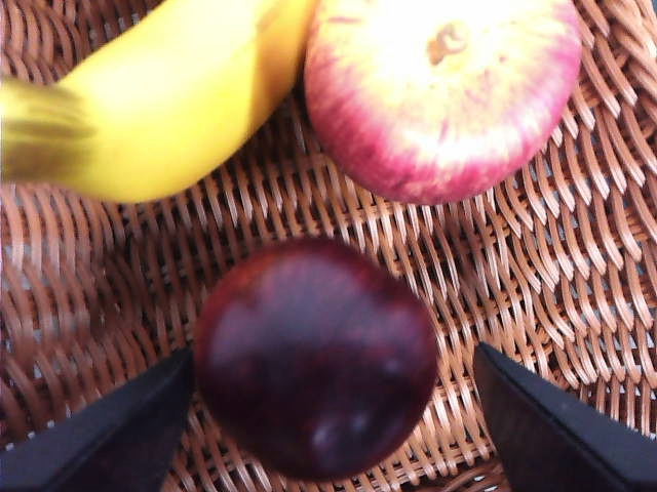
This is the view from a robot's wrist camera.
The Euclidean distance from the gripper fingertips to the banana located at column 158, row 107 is 0.075 m.
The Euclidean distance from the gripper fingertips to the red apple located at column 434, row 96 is 0.069 m.
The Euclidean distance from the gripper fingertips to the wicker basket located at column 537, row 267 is 0.085 m.
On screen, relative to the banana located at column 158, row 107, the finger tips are lower.
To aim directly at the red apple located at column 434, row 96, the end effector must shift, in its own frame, up.
